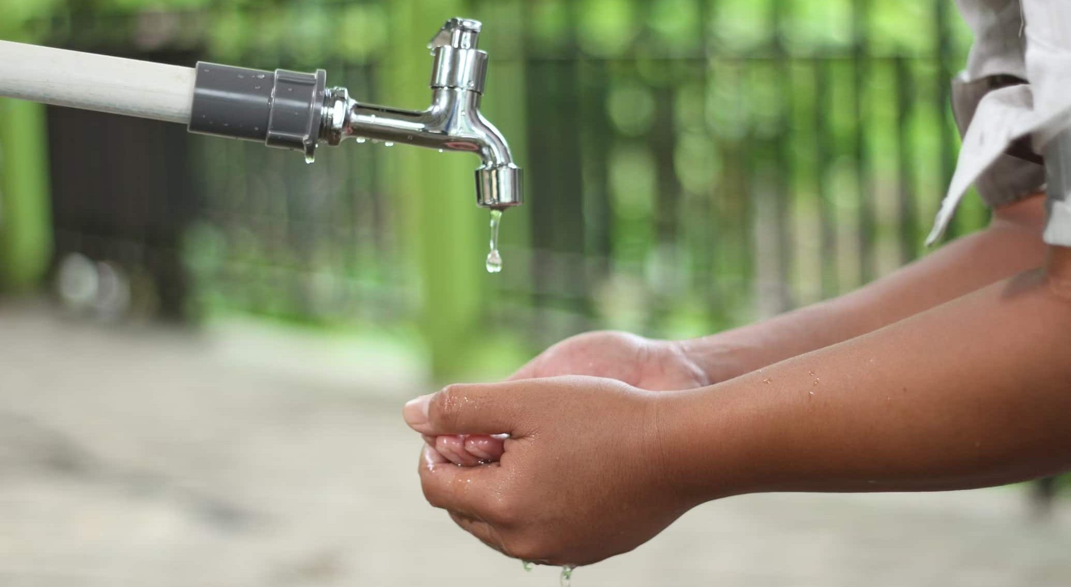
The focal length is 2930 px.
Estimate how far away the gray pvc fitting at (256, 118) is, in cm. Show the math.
Edges: (192, 99), (321, 117)
Physical size ≈ 4.9 cm
Apparent size = √((321 − 192)² + (117 − 99)²) = 130 px
Distance = focal length × physical size / apparent size = 2930 × 4.9 / 130 = 110.4 cm
